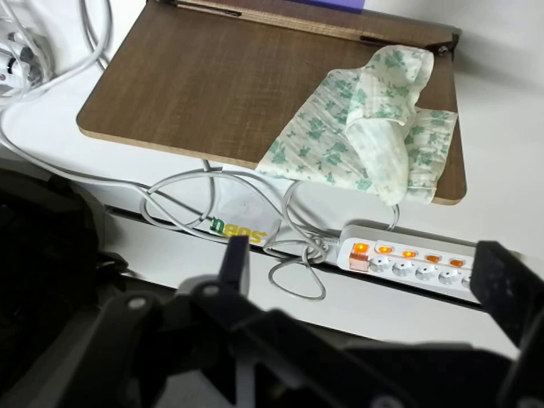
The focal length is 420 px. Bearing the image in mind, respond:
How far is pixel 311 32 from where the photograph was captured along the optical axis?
53.5cm

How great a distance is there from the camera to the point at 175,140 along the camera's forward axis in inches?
16.33

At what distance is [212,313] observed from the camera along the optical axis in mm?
106

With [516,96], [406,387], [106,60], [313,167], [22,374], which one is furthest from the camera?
[22,374]

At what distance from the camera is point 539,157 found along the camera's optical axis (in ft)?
2.061

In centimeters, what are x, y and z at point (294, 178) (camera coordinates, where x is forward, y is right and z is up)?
(41.0, 2.3, 2.6)

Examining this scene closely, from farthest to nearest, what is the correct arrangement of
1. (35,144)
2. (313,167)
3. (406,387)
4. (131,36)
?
(35,144) → (131,36) → (313,167) → (406,387)

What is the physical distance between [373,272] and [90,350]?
692 millimetres

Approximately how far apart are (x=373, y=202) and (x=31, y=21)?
58.7 centimetres

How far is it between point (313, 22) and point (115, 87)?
253 millimetres

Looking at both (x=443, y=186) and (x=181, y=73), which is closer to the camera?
(x=443, y=186)

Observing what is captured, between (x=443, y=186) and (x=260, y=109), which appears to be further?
(x=260, y=109)

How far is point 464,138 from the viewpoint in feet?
2.053

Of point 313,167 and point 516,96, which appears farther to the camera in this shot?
point 516,96

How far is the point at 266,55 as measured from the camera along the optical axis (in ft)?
1.649

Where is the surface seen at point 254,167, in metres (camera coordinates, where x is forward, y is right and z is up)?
(0.413, -0.017, 0.036)

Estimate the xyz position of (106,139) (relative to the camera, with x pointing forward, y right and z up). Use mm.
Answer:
(416, -163, 63)

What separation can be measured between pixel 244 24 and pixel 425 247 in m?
0.460

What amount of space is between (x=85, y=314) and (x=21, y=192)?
0.818 ft

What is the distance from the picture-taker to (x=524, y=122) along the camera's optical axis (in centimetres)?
60.1

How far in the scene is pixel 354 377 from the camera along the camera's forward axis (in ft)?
0.245

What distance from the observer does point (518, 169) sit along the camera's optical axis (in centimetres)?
64.4

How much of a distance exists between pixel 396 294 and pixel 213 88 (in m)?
0.564
